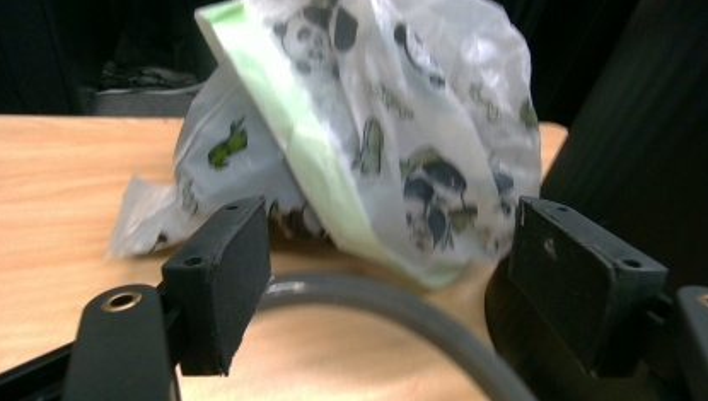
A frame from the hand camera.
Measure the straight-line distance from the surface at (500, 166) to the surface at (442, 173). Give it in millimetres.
43 mm
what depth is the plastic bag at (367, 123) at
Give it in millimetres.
202 mm
